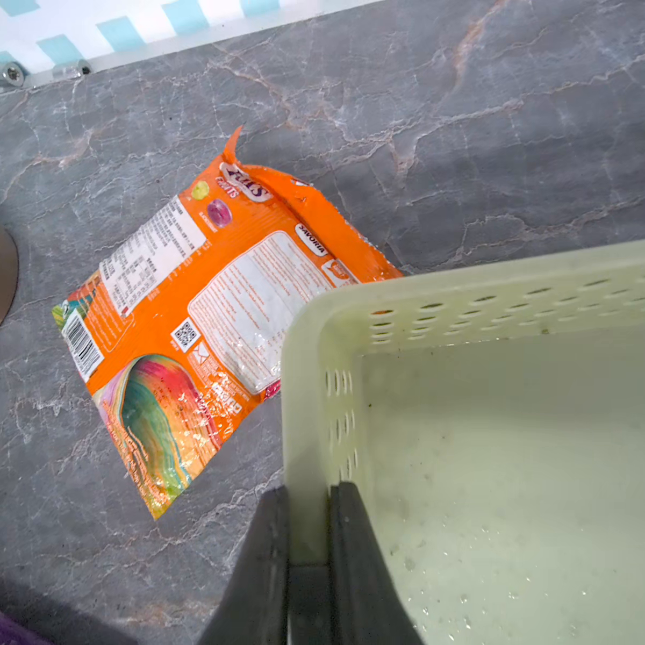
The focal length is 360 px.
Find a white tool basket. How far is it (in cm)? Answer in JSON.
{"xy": [572, 415], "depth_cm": 15.5}
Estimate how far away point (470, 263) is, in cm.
18.6
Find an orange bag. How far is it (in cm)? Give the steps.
Location: (174, 323)
Endpoints: (102, 417), (322, 196)
Size in the image = sqrt((322 - 102)^2 + (417 - 196)^2) = 312 px
True size ≈ 15.5 cm
Depth = focal length * true size / size in the image = 360 * 15.5 / 312 = 17.9 cm
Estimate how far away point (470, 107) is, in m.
0.20
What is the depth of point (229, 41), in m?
0.26
